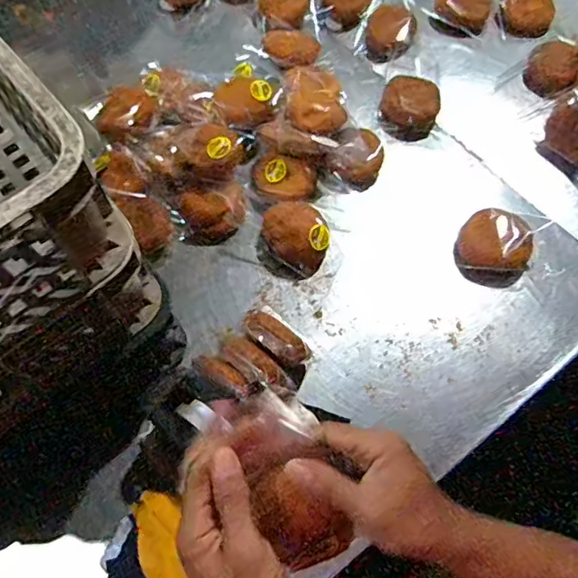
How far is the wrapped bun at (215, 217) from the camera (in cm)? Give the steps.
Edge pixels: (177, 210), (246, 210)
True span ≈ 10.4 cm
Span in the image = 246 − 177 = 69 px
Focal length ≈ 530 px
Distance = focal length × true span ÷ span in the image = 530 × 10.4 ÷ 69 = 79.9 cm
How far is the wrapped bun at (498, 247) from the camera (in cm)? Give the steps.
Edge pixels: (453, 247), (534, 247)
True span ≈ 11.6 cm
Span in the image = 534 − 453 = 81 px
Distance = focal length × true span ÷ span in the image = 530 × 11.6 ÷ 81 = 75.9 cm
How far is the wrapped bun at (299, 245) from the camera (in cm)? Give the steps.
Edge pixels: (295, 201), (295, 279)
True span ≈ 11.3 cm
Span in the image = 279 − 201 = 78 px
Distance = focal length × true span ÷ span in the image = 530 × 11.3 ÷ 78 = 76.8 cm
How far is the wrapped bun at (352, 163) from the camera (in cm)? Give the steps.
Edge pixels: (377, 135), (341, 181)
True span ≈ 9.2 cm
Span in the image = √((377 − 341)² + (181 − 135)²) = 58 px
Distance = focal length × true span ÷ span in the image = 530 × 9.2 ÷ 58 = 84.1 cm
